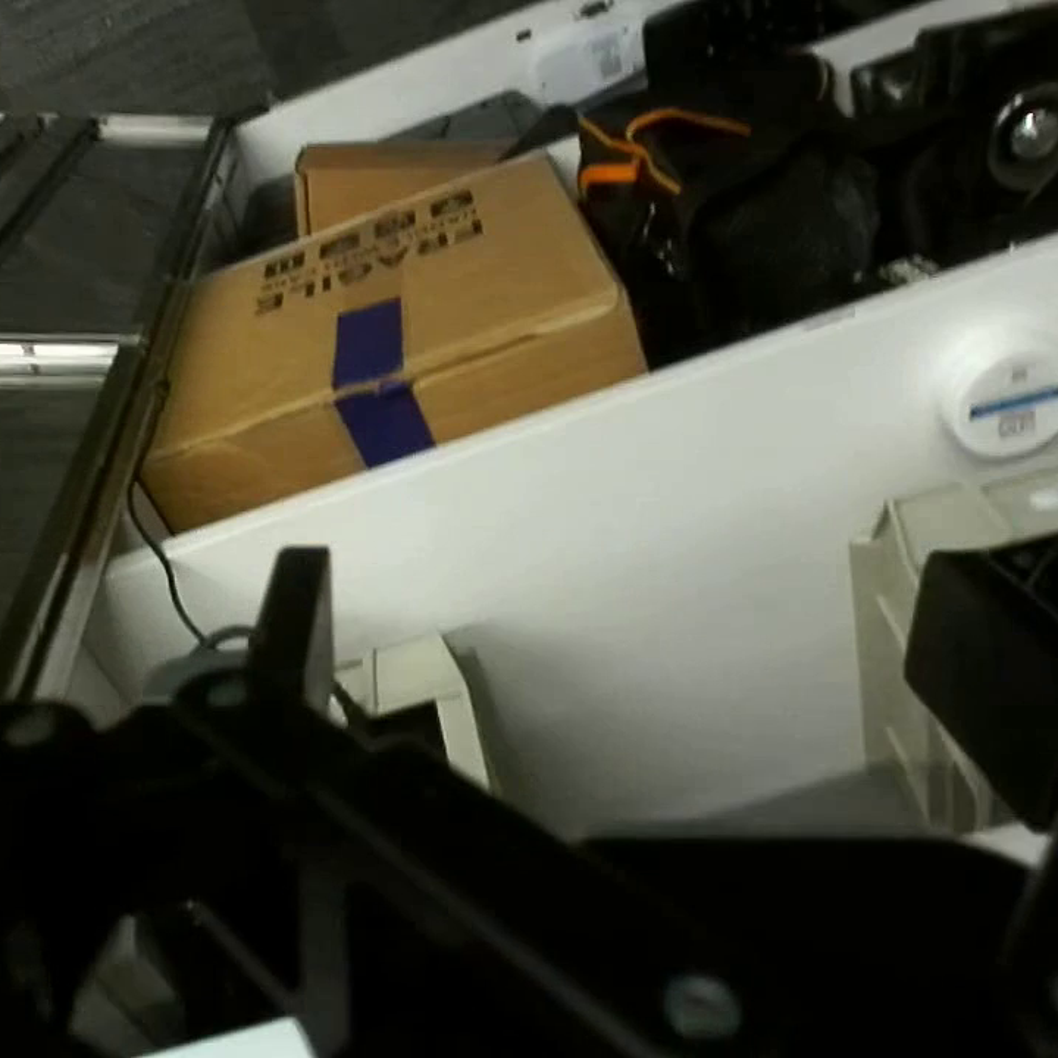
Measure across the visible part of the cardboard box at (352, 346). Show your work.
True span ≈ 31.1 cm
Edges: (162, 413), (603, 258)
Apparent span = sqrt((603 - 162)^2 + (413 - 258)^2) = 467 px
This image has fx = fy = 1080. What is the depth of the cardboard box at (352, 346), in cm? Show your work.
Distance from the camera = focal length * true span / apparent span = 1080 * 31.1 / 467 = 71.9 cm
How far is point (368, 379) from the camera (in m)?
0.669
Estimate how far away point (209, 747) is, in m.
0.106
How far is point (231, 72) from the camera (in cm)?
141.3
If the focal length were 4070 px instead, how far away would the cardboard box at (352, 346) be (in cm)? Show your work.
Distance from the camera = focal length * true span / apparent span = 4070 * 31.1 / 467 = 271.0 cm
